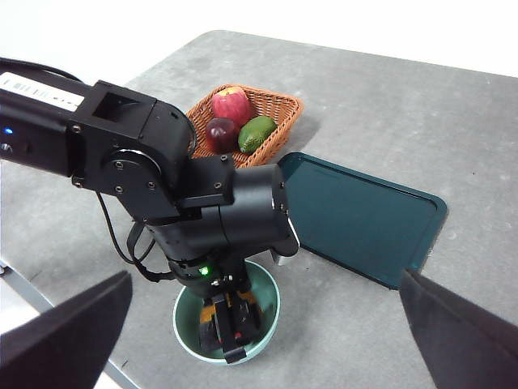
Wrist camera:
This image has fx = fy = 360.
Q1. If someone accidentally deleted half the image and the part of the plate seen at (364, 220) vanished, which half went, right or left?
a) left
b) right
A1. b) right

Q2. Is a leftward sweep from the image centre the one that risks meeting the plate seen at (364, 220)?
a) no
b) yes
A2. a) no

